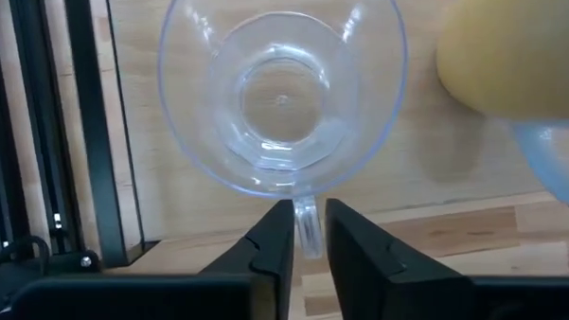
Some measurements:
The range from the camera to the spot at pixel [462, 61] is 13.8 centimetres.
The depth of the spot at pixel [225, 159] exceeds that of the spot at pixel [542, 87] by 7.8 centimetres.
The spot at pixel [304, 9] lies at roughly 17.1 centimetres from the camera.
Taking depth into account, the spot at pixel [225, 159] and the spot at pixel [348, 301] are 11.5 centimetres apart.
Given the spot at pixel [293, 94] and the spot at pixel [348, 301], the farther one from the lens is the spot at pixel [293, 94].
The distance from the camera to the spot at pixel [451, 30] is 14.9 centimetres.
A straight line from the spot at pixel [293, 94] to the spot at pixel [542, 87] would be 11.0 centimetres long.
